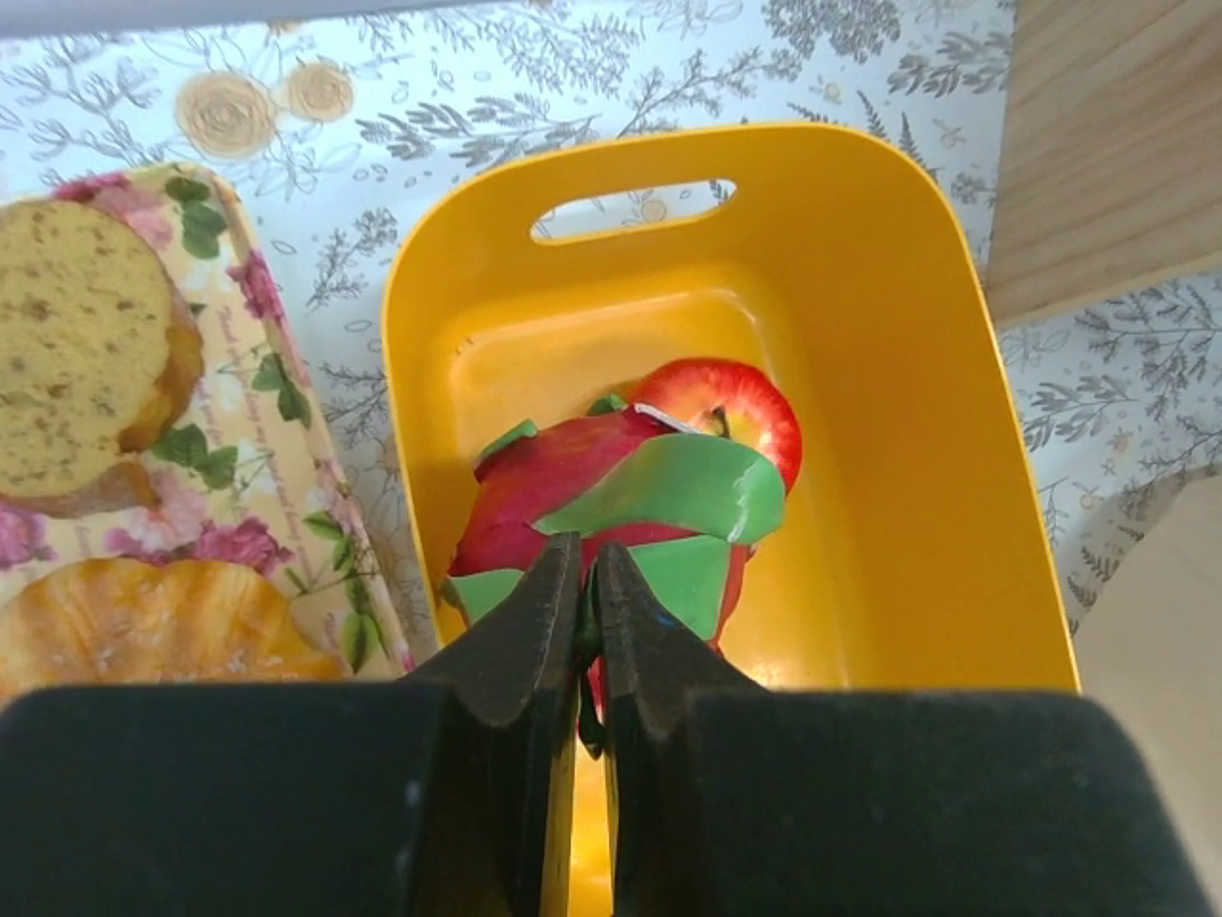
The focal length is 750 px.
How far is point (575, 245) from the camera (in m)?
0.295
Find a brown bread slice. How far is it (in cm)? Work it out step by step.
Position in the image: (100, 339)
Endpoints: (101, 213), (101, 511)
Size in pixels = 511 - 213 = 298 px
Real size ~ 11.3 cm
Depth = focal length * real size / size in pixels = 750 * 11.3 / 298 = 28.4 cm
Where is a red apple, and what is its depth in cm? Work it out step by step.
Position in the image: (728, 400)
Endpoints: (663, 366), (800, 445)
Size in pixels = sqrt((800 - 663)**2 + (445 - 366)**2) = 158 px
Real size ~ 6.3 cm
Depth = focal length * real size / size in pixels = 750 * 6.3 / 158 = 29.9 cm
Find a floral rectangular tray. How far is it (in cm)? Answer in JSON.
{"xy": [249, 476], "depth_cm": 30.8}
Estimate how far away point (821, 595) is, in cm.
36.9
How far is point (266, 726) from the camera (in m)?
0.032
